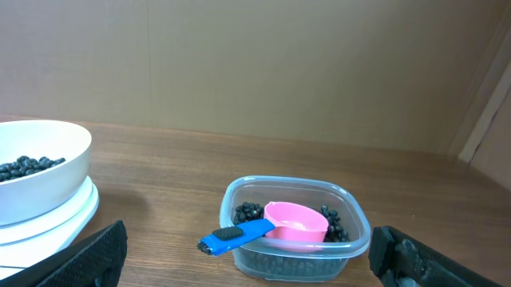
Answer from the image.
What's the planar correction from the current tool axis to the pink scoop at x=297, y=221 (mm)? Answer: right: 54 millimetres, down: 152 millimetres
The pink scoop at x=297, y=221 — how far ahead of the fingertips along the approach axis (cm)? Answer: roughly 18.2 centimetres
